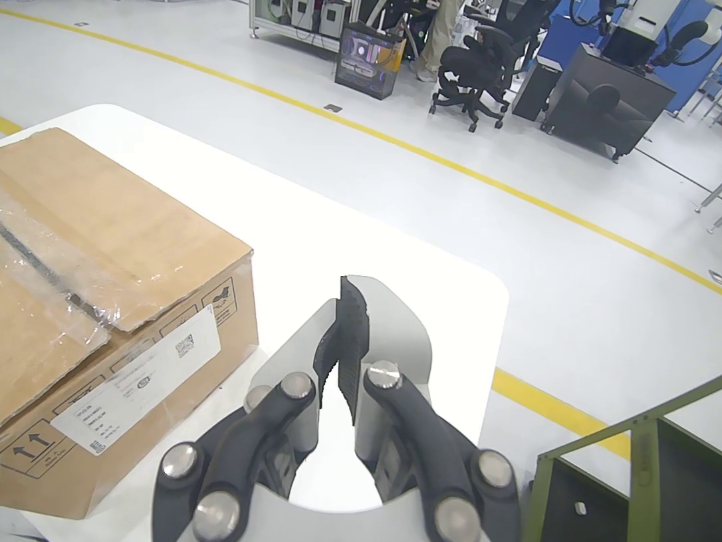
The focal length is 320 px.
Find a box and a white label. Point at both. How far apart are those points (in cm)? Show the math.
Box: at (92, 258), depth: about 21.4 cm
White label: at (104, 414), depth: about 21.6 cm
Gap across the image: about 10.7 cm
Depth gap = 21.6 - 21.4 = 0.2 cm
Total distance = sqrt(gap across the image^2 + depth gap^2) = sqrt(10.7^2 + 0.2^2) = 10.7 cm
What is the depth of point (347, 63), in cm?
228.2
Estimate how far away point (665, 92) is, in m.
2.042
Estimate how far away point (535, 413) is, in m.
1.076
